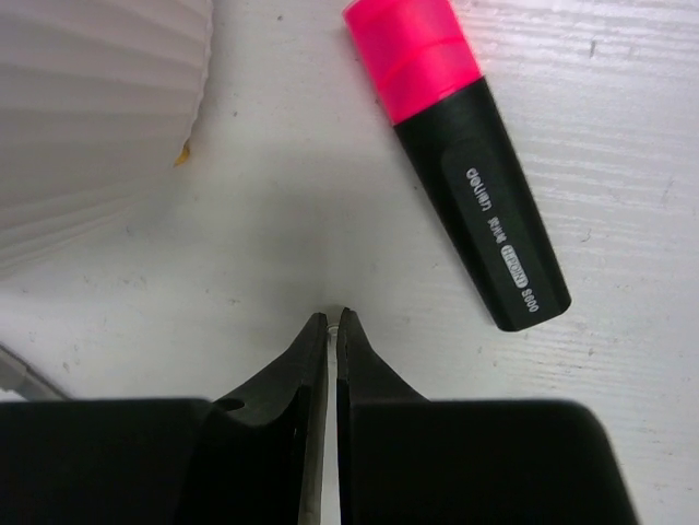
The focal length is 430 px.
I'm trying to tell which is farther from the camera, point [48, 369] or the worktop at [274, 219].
point [48, 369]
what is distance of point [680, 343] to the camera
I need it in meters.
0.139 meters
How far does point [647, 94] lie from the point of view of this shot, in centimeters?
11.9 centimeters
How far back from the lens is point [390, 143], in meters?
0.132 meters
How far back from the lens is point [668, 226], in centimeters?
12.9 centimeters
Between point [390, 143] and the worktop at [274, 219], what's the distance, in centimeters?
4.5 centimeters
